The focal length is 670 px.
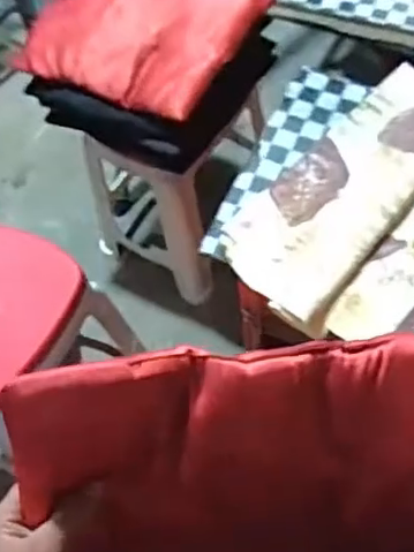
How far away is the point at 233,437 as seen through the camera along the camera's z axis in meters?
0.43

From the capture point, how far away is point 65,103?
4.241ft

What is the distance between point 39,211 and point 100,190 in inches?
12.20

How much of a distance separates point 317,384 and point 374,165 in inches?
30.41

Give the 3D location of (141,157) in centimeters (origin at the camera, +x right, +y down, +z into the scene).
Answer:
(-11.5, -20.8, 129.8)

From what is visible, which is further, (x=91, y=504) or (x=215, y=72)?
(x=215, y=72)

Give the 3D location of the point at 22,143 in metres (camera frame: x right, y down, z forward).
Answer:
(-0.458, -0.319, 1.820)

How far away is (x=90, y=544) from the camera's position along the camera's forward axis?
456mm

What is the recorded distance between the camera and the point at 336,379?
43.3cm

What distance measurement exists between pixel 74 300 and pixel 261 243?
0.34m

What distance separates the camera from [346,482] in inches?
17.57

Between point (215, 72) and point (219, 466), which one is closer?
point (219, 466)

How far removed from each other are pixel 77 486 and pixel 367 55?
5.471 ft

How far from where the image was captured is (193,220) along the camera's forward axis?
1.46 metres

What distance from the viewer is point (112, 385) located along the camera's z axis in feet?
1.35

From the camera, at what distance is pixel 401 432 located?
42.6 centimetres

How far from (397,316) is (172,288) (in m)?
0.75

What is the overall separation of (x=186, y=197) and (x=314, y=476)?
1.03 m

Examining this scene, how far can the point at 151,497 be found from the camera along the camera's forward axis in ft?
1.47

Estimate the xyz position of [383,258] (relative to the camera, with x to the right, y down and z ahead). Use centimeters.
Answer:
(28.8, -2.4, 108.7)

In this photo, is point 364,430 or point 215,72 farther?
point 215,72
